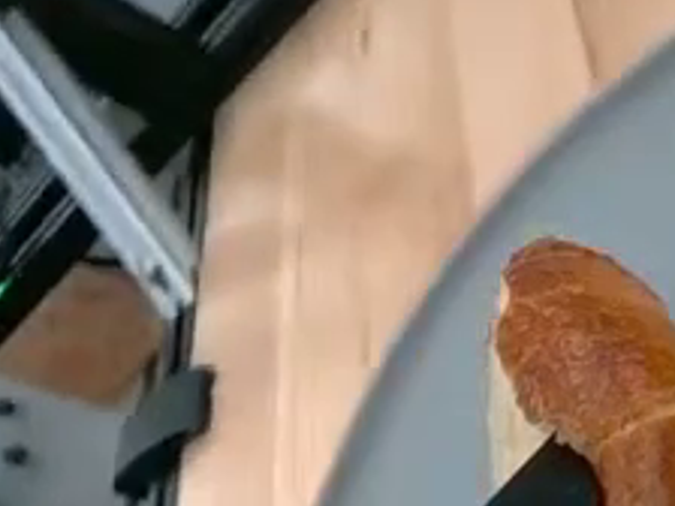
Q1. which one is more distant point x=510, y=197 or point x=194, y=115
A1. point x=194, y=115

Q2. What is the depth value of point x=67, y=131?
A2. 17.0 inches

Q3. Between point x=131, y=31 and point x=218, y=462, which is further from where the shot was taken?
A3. point x=131, y=31

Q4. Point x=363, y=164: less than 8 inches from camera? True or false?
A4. false

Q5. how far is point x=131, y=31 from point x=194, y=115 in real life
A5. 1.8 inches

